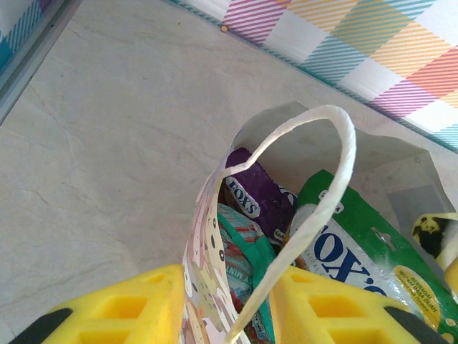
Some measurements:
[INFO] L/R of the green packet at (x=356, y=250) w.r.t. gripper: right
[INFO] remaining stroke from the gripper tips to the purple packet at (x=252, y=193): 15 centimetres
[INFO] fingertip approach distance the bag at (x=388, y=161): 14 centimetres
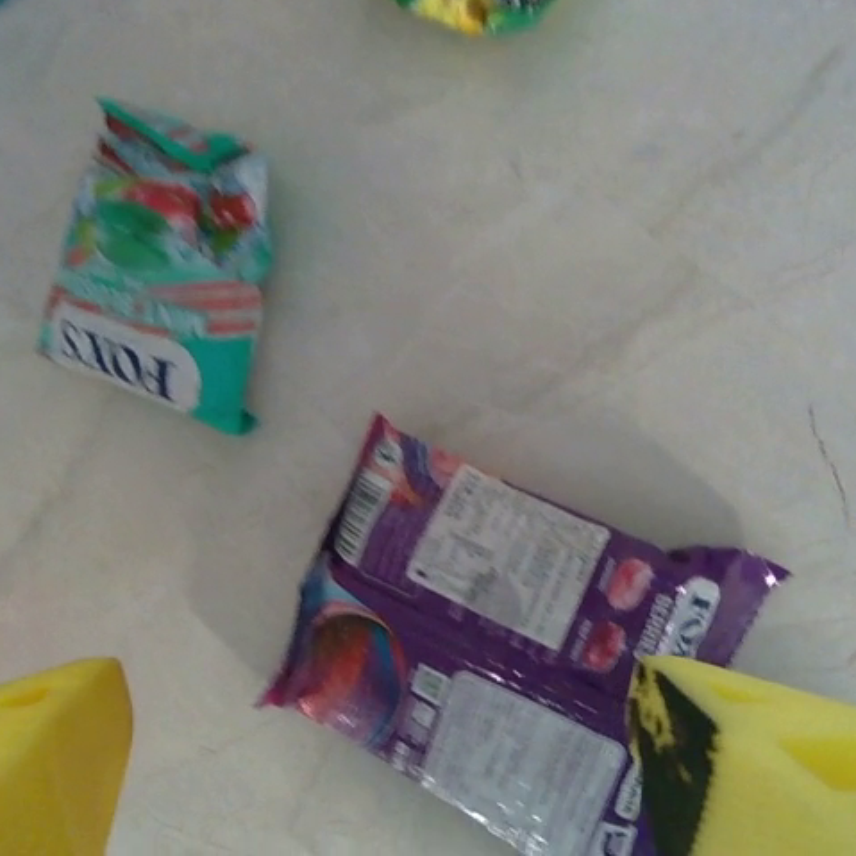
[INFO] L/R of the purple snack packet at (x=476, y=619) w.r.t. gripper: right
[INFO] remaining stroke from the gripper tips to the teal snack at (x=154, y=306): 23 centimetres
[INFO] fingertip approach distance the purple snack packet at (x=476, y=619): 13 centimetres
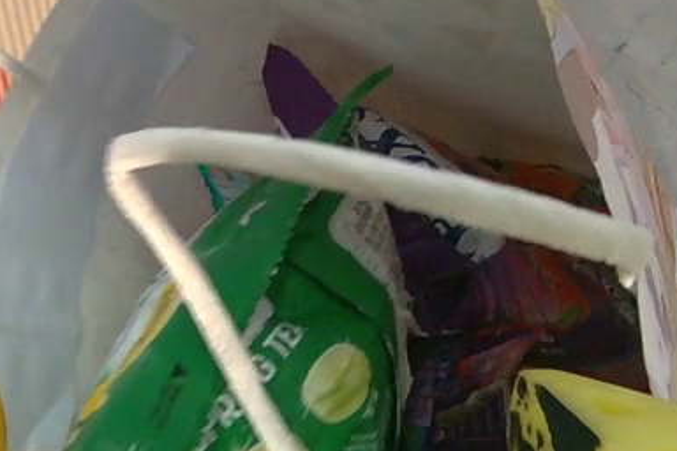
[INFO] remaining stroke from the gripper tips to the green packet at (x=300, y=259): 5 centimetres
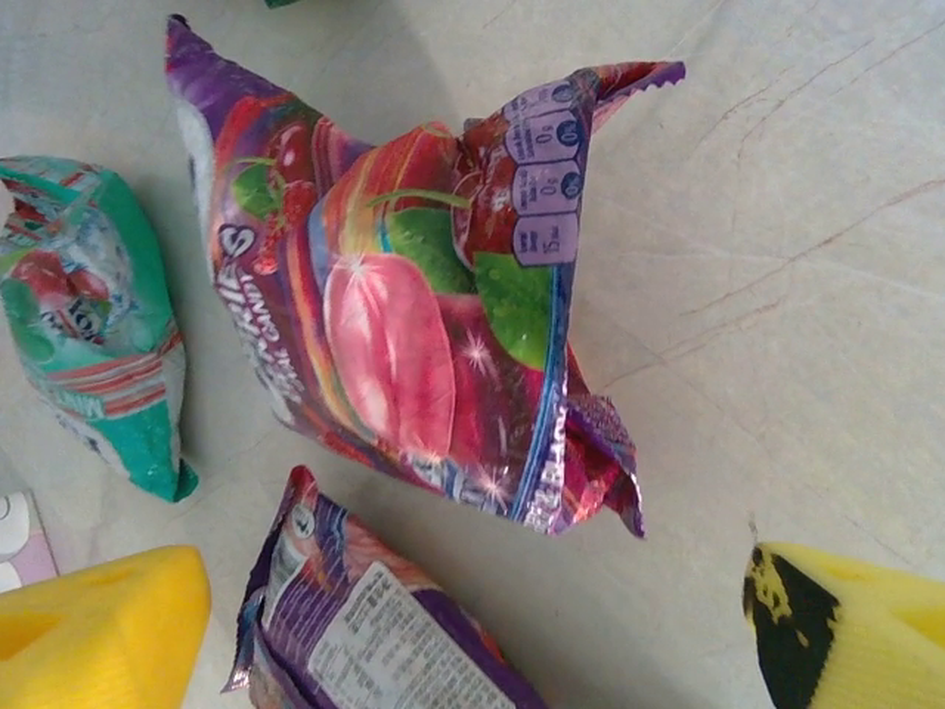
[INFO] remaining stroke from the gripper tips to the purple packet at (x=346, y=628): 5 centimetres
